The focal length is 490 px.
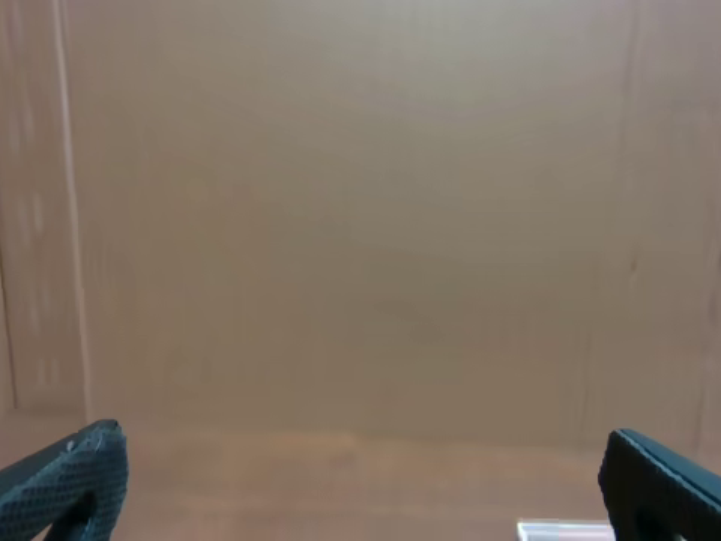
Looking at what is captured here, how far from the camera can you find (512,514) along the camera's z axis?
480mm

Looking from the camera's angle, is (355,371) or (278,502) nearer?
(278,502)

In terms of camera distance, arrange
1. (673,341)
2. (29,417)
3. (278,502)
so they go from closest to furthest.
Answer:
(278,502), (673,341), (29,417)

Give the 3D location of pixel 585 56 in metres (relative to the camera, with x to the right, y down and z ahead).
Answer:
(0.257, -0.245, 0.551)

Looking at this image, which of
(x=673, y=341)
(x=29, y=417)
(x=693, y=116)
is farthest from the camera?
(x=29, y=417)

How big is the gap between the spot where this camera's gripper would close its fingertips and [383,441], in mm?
561

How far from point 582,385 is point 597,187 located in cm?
24.9

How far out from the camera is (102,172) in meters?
0.622

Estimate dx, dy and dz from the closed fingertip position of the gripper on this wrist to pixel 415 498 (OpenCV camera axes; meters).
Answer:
(0.057, 0.202, 0.408)

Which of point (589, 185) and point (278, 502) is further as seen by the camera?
point (589, 185)

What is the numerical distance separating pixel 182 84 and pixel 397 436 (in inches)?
20.30

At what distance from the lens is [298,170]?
599 mm

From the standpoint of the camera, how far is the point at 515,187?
581mm

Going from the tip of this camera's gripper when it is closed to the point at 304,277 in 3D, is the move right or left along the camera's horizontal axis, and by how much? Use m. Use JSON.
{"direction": "left", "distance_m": 0.071}

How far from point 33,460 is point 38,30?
0.709 meters

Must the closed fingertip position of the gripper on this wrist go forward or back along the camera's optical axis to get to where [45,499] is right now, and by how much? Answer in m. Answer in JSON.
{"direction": "back", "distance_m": 0.023}

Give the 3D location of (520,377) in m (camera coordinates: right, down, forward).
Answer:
(0.205, 0.137, 0.620)

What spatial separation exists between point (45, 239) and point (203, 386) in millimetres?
284

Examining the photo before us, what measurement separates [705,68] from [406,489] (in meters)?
0.577

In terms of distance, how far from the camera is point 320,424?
0.652m

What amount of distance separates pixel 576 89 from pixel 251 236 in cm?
42.5

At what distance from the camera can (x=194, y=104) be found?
0.597m

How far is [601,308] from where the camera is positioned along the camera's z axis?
1.959 feet

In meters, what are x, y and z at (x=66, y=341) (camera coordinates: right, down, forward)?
(-0.402, 0.098, 0.669)

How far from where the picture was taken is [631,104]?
556 mm

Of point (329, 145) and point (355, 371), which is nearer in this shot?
point (329, 145)

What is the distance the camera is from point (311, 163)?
59.6 centimetres
